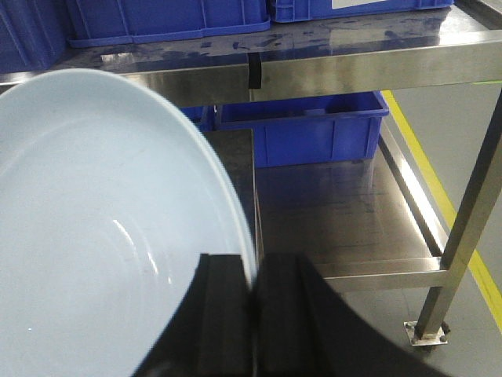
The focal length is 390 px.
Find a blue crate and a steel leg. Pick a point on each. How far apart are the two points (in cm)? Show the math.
Blue crate: pixel (103, 23), depth ≈ 67.1 cm
Steel leg: pixel (485, 182), depth ≈ 69.5 cm
Difference across the image ≈ 70.9 cm
Depth difference = 69.5 − 67.1 = 2.4 cm
Distance = √(difference across the image² + depth difference²) = √(70.9² + 2.4²) = 70.9 cm
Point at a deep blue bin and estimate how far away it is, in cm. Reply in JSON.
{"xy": [303, 13], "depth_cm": 66.6}
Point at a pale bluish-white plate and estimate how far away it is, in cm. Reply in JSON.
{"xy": [118, 194], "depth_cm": 16.7}
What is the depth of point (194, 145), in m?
0.141
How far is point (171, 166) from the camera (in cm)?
15.6
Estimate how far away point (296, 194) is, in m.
1.095
